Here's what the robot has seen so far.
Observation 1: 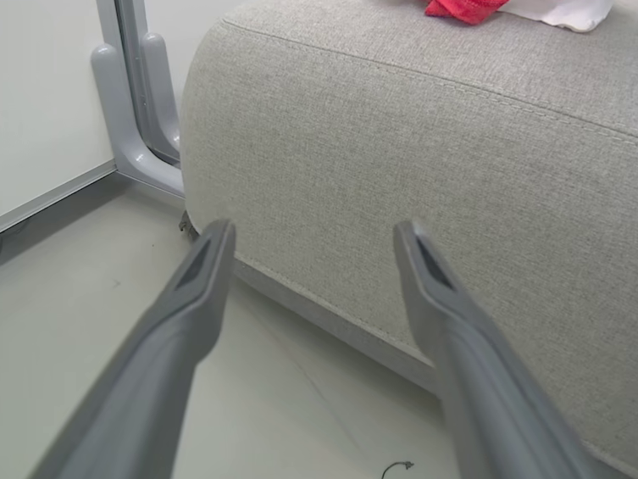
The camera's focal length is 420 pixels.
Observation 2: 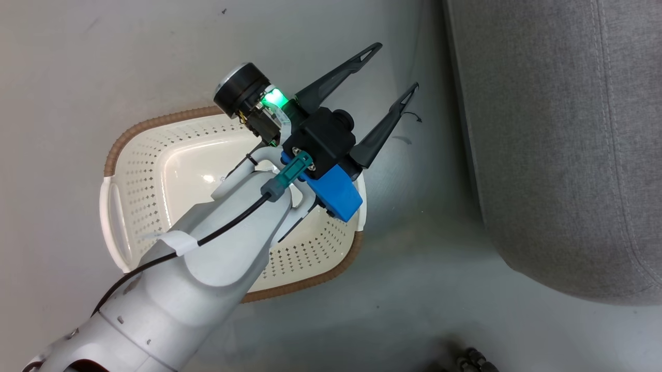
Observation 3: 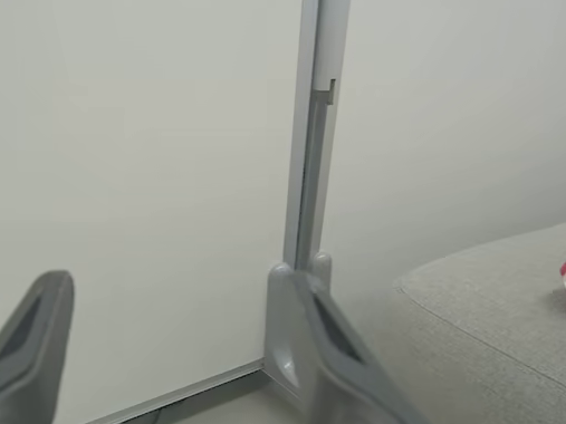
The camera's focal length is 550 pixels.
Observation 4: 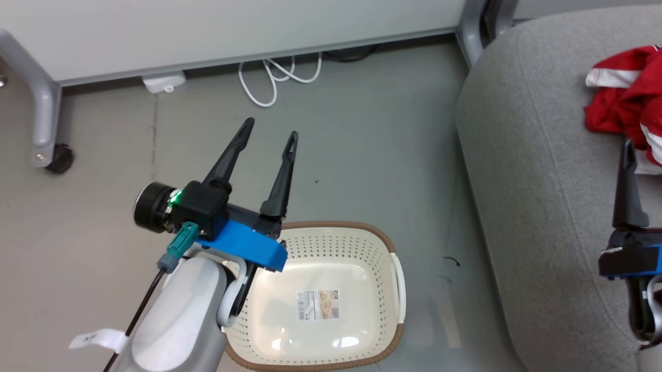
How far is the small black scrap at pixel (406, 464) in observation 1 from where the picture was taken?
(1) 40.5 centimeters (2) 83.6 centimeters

(1)

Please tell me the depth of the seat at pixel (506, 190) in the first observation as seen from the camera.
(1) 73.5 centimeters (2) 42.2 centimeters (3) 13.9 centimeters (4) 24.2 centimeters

(4)

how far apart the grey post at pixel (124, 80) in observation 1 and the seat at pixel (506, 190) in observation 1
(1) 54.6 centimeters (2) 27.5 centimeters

(1)

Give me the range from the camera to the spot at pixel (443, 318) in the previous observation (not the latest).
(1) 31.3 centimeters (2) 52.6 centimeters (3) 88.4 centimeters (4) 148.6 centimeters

(2)

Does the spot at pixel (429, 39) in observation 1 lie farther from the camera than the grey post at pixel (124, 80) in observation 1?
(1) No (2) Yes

(1)

